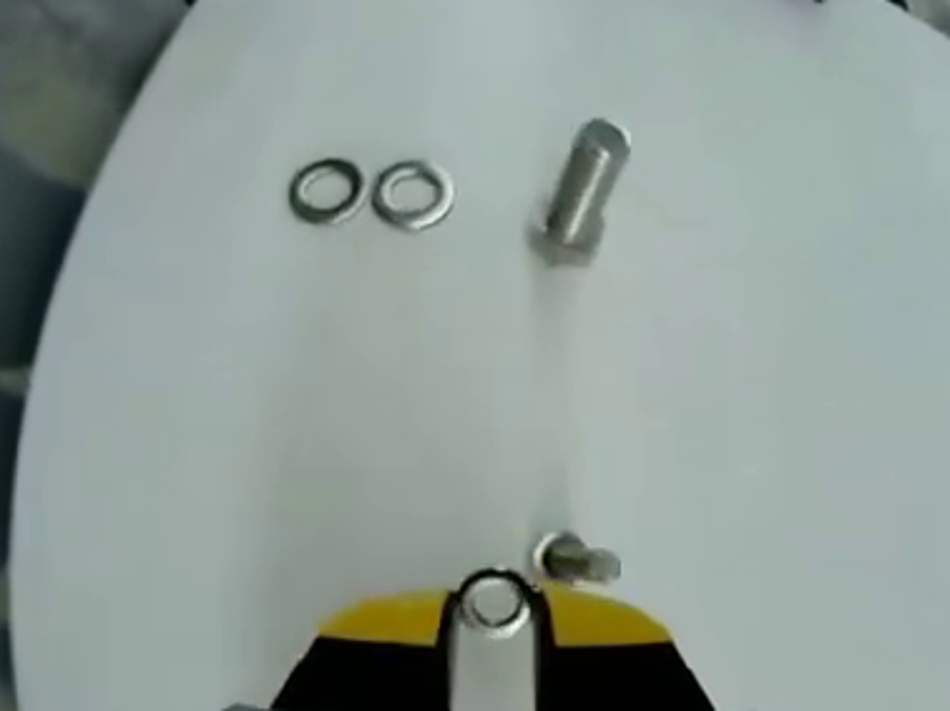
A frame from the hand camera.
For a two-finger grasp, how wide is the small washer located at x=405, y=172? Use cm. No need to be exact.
4 centimetres

